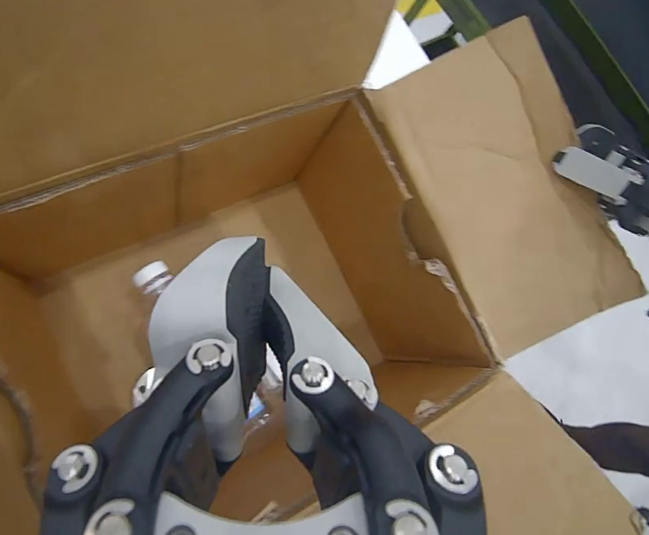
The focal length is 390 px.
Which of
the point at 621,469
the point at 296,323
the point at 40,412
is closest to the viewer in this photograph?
the point at 296,323

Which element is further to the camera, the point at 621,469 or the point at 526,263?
the point at 621,469

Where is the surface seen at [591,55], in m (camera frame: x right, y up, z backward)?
(0.670, 0.534, -1.033)

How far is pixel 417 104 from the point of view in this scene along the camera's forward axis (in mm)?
307

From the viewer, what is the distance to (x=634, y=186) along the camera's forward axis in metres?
0.29

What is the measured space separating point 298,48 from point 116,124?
0.12 metres

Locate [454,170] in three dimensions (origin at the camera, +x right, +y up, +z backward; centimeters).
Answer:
(9.7, 7.3, -30.7)

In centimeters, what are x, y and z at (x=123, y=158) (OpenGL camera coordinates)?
(-12.8, 7.0, -23.1)

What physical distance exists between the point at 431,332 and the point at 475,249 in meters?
0.08

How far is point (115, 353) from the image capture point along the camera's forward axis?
33.8 centimetres

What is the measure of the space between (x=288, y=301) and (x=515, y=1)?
1197 millimetres

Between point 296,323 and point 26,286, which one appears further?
point 26,286

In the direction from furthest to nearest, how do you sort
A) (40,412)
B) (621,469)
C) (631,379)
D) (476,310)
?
(631,379) > (621,469) > (476,310) > (40,412)

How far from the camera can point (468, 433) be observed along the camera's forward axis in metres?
0.25

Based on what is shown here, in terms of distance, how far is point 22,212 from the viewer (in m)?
0.22

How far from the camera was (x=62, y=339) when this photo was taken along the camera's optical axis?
0.32 meters

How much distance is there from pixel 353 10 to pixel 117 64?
0.14m

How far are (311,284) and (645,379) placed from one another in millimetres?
1623

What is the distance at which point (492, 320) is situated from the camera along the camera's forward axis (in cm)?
30.1

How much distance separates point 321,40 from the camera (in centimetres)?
24.4

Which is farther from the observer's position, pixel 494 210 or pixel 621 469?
pixel 621 469

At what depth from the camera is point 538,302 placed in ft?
1.01

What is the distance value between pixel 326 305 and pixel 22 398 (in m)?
0.29
